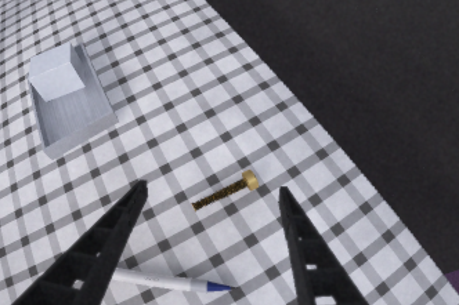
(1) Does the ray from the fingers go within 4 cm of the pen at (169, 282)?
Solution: no
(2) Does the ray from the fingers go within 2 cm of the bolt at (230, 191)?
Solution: no
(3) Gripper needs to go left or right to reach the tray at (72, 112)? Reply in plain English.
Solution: Measured against the claw, the tray at (72, 112) lies left.
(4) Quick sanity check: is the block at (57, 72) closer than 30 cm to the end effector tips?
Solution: yes
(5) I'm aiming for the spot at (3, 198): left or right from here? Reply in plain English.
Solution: Measured against the claw, the spot at (3, 198) lies left.
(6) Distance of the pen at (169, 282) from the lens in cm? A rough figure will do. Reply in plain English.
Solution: Measured from the camera, the pen at (169, 282) is 20 cm away.
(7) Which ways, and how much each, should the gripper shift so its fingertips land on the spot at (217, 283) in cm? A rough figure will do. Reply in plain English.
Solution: Relative to the jaws and in their own frame, the spot at (217, 283) is 0 cm to the right, 8 cm down and 1 cm forward.
